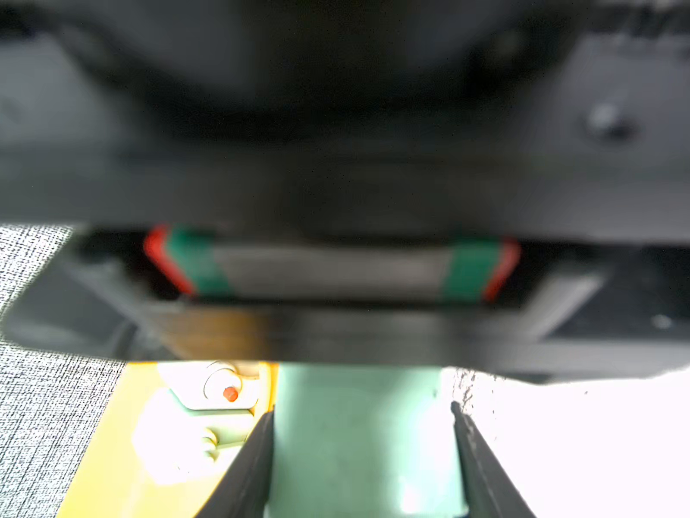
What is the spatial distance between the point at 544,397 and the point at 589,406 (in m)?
0.021

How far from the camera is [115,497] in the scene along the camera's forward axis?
36.2cm

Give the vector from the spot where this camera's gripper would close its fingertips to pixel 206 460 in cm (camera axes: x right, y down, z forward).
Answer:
(-12.1, 10.7, 15.2)

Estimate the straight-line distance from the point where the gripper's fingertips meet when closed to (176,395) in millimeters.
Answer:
225

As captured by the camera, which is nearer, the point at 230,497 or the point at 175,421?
the point at 230,497

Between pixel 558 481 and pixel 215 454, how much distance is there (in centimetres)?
25.5

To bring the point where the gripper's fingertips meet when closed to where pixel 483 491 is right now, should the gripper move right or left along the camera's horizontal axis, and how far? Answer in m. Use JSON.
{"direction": "right", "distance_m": 0.024}

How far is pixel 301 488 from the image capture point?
0.215 feet

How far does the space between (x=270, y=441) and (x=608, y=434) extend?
0.588ft

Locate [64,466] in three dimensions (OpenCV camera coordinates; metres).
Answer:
(-0.434, 0.301, 0.469)

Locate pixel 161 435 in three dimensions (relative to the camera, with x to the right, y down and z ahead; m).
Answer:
(-0.151, 0.137, 0.245)

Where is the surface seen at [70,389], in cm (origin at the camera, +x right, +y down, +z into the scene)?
(-41.6, 18.5, 46.1)

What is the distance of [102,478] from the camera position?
1.181ft

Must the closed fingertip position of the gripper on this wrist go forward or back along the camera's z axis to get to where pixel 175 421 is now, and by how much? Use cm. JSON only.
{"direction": "forward", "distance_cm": 15.2}

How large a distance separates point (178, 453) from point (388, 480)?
0.248m

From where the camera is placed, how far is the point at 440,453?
0.070 m

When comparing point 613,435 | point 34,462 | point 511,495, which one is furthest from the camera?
point 34,462

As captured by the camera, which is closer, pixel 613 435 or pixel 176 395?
pixel 613 435

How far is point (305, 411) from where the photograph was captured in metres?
0.075

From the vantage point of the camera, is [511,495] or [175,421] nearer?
[511,495]

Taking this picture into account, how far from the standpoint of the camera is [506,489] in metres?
0.058

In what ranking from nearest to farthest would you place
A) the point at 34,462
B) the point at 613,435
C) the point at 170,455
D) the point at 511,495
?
the point at 511,495 → the point at 613,435 → the point at 170,455 → the point at 34,462

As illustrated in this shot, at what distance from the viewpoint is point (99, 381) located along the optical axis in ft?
1.590

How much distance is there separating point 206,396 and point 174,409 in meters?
0.028

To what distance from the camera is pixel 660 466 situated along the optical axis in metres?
0.130

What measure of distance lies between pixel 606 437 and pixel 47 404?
2.157 ft

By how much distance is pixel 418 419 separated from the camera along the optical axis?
0.235ft
